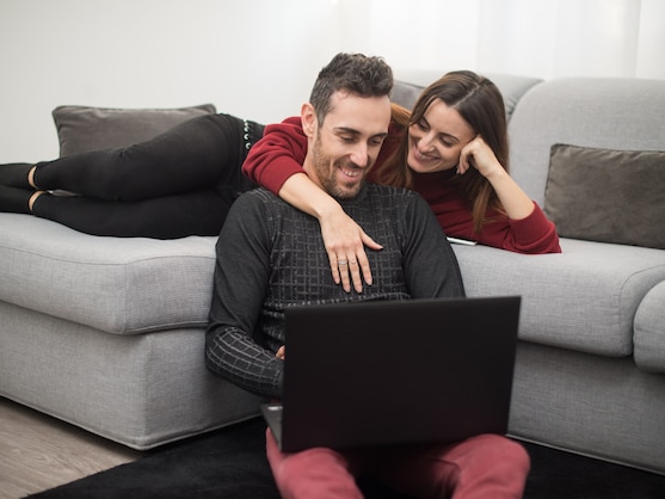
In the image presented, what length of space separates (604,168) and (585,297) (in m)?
0.69

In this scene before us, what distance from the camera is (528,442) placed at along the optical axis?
6.65 feet

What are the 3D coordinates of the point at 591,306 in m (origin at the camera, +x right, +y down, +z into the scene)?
(0.54, 0.12, 1.84)

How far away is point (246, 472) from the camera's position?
5.97ft

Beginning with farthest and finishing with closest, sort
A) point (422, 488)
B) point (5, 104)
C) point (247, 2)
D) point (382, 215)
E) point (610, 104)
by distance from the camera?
point (247, 2)
point (5, 104)
point (610, 104)
point (382, 215)
point (422, 488)

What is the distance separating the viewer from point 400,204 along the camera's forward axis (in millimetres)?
1938

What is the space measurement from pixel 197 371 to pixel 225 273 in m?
0.30

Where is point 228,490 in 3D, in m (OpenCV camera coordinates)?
(-0.20, 0.47, 1.73)

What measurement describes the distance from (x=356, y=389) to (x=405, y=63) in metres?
2.74

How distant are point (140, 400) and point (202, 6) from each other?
2266mm

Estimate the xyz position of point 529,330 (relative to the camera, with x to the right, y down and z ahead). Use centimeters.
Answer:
(42, 17, 191)

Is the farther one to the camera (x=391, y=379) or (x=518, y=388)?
(x=518, y=388)

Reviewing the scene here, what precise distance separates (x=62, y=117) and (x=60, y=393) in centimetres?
103

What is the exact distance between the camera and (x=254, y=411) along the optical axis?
6.96 ft

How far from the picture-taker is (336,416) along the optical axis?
1.30 metres

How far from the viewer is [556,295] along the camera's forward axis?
74.0 inches

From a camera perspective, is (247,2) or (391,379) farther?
(247,2)

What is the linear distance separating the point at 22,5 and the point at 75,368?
1696 millimetres

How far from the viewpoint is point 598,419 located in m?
1.91

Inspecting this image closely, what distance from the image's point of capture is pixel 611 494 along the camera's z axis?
177 cm

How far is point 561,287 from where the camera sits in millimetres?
1878

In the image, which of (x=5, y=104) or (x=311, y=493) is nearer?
(x=311, y=493)

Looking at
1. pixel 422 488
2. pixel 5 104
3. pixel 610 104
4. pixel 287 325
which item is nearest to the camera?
pixel 287 325
